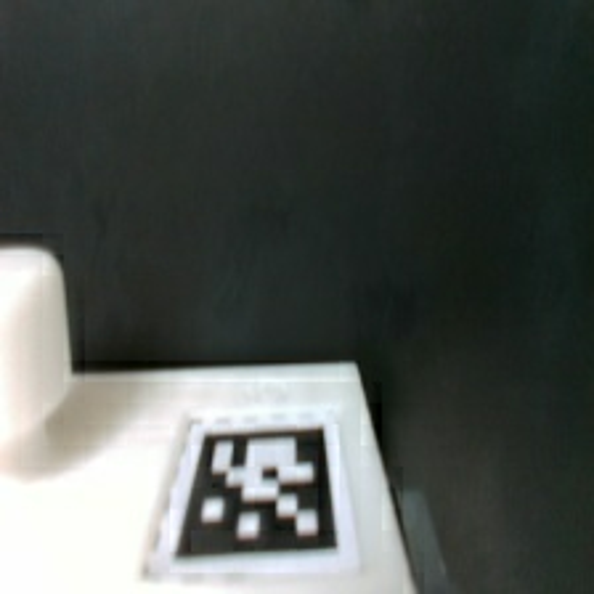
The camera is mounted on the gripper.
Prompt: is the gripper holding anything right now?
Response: no, it doesn't look like anything is being held.

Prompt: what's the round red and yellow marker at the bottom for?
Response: the marker is square, and it's black and white

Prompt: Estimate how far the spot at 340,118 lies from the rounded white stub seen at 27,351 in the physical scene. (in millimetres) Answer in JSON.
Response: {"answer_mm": 56}

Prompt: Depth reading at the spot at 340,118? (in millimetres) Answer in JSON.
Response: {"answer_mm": 80}

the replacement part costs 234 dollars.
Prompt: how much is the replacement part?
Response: 234 dollars

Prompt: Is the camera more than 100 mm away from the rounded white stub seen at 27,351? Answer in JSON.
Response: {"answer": false}

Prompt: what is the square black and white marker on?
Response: it's on a white flat surface.

